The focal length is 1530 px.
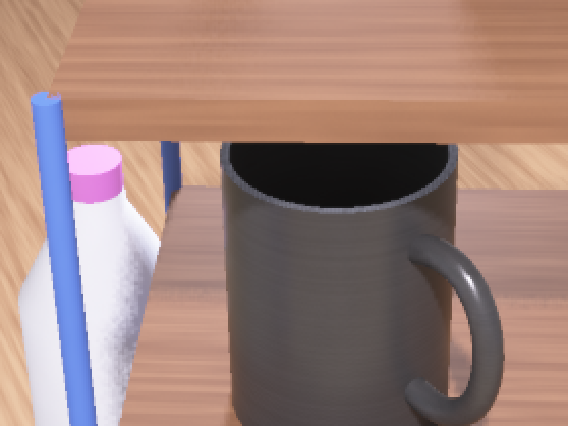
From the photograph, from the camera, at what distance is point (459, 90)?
16.39 inches

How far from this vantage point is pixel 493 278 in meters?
0.620

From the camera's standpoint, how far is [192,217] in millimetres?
664

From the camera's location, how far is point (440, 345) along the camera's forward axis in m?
0.524

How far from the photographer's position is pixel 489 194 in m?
0.674

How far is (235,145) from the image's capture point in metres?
0.517

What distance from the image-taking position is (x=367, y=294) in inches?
19.29

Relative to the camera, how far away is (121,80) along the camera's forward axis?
0.426 meters
